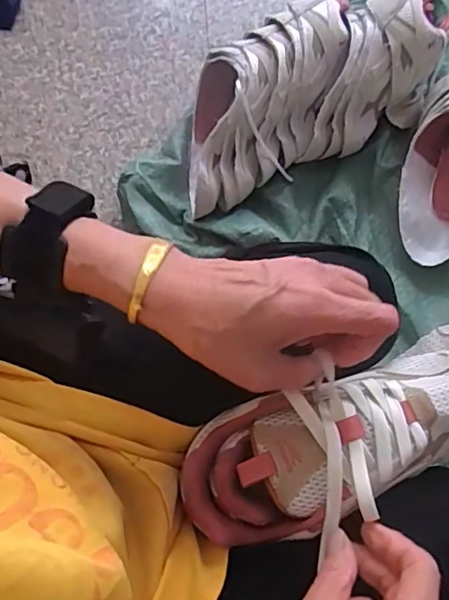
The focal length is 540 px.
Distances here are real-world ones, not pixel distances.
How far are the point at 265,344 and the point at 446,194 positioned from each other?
25.33 inches

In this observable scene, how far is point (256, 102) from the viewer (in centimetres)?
78.4

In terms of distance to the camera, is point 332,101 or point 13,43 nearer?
point 332,101

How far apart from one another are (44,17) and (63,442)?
960mm

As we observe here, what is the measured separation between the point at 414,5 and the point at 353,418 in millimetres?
682

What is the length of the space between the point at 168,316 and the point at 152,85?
784mm

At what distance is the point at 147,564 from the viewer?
0.328 m

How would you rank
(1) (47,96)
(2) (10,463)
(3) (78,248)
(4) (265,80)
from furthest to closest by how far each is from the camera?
(1) (47,96) > (4) (265,80) > (3) (78,248) > (2) (10,463)

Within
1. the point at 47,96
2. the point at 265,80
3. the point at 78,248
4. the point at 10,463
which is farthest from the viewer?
the point at 47,96

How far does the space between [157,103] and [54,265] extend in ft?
2.403

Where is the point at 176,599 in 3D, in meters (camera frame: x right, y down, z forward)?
(-0.030, 0.188, 0.324)

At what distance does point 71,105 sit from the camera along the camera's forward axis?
38.00 inches

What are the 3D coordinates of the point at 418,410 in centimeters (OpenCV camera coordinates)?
(13.1, 7.5, 34.9)

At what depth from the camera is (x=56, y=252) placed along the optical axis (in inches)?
11.67

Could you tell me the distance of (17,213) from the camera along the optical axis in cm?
29.9

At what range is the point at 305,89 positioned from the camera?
2.702 feet

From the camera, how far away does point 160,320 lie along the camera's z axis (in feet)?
0.965

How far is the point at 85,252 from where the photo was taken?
0.961 ft

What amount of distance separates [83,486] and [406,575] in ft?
0.627

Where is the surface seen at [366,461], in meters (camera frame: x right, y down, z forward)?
(0.092, 0.105, 0.333)

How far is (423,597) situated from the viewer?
0.852 ft

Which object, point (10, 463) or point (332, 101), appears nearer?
point (10, 463)

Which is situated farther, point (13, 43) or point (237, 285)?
point (13, 43)
